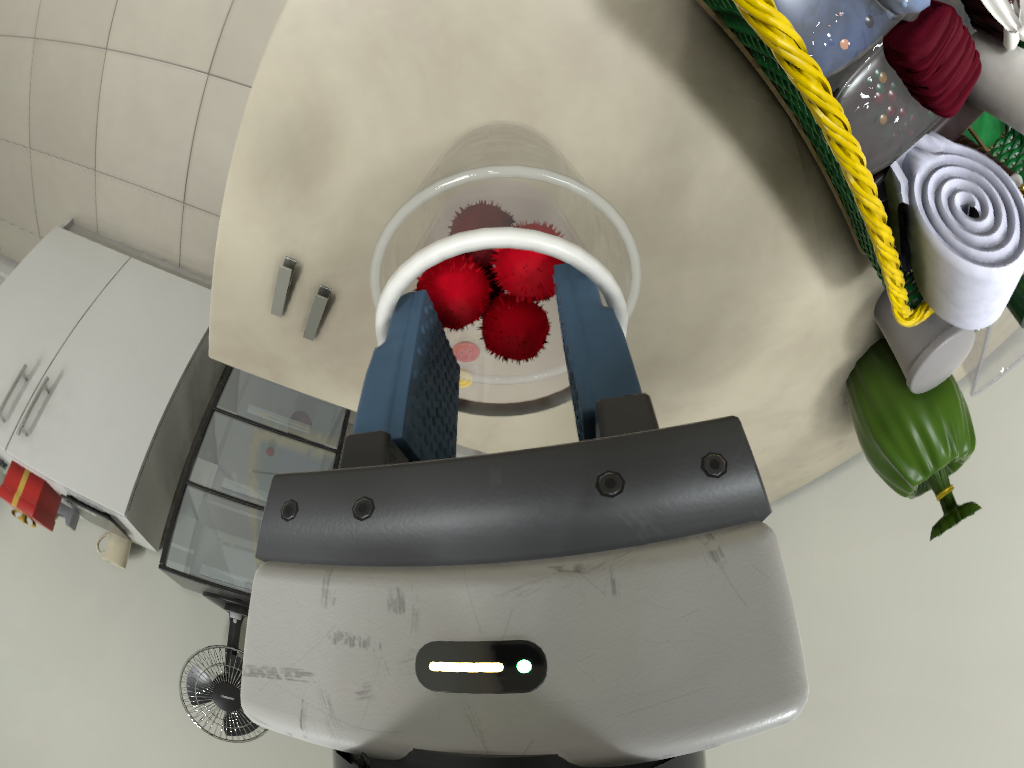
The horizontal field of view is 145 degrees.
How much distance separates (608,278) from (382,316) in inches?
2.51

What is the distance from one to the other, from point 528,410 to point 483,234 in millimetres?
74

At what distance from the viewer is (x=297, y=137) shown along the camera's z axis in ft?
0.56

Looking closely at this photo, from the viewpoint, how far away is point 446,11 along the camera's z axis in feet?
0.42

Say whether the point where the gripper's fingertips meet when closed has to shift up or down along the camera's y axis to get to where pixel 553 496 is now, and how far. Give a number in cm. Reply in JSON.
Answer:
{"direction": "down", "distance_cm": 3.8}

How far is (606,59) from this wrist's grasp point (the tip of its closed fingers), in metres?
0.15

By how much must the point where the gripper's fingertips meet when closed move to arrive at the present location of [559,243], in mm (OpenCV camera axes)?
(15, -15, -34)

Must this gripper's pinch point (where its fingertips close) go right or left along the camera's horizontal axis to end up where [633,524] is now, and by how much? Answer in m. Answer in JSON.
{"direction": "right", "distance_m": 0.022}

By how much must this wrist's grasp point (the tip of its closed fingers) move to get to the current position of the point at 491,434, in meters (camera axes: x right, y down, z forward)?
(-0.017, 0.071, 0.274)

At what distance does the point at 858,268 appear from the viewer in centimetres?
24.2

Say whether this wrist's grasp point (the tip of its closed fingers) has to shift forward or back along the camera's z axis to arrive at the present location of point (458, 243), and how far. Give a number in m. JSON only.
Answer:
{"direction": "back", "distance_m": 0.036}

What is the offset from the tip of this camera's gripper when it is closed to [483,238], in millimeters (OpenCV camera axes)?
(-3, -15, -36)

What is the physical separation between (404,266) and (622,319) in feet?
0.21

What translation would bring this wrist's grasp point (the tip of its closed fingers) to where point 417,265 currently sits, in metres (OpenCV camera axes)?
(-0.021, -0.010, -0.031)

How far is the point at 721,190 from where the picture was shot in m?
0.20

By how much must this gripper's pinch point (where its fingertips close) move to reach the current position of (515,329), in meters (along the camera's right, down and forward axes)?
(0.005, 0.001, 0.008)

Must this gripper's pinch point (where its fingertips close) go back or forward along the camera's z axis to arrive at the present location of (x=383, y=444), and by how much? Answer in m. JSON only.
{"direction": "back", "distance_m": 0.047}

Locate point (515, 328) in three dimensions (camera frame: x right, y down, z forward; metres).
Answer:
(0.001, -0.019, 0.138)

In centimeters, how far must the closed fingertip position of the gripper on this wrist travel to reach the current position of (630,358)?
5.5

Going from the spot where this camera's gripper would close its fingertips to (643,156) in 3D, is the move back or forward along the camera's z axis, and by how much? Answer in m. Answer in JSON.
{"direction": "forward", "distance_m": 0.062}
